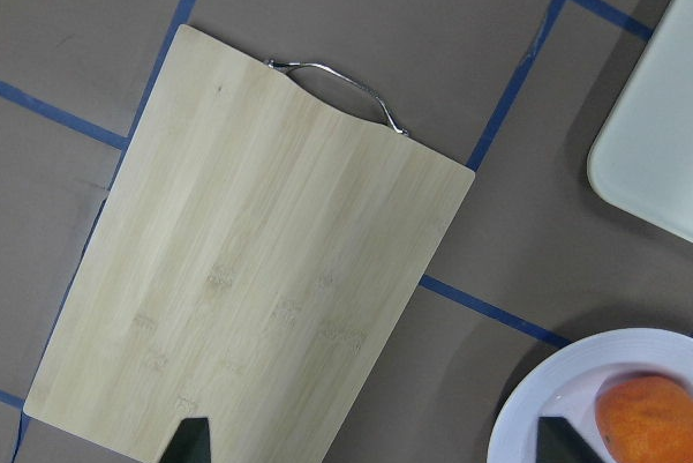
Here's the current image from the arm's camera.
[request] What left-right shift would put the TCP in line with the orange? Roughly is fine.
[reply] 9 inches to the right
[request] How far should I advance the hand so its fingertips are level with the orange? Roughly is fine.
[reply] Around 9 inches
